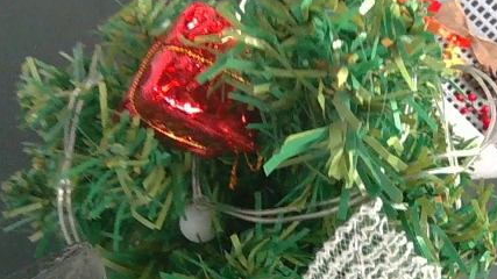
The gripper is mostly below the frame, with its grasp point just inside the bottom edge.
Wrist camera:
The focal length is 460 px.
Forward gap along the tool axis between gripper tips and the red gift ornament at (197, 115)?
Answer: It's 39 mm.
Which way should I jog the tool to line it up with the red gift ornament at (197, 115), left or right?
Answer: Left, as far as I can tell.
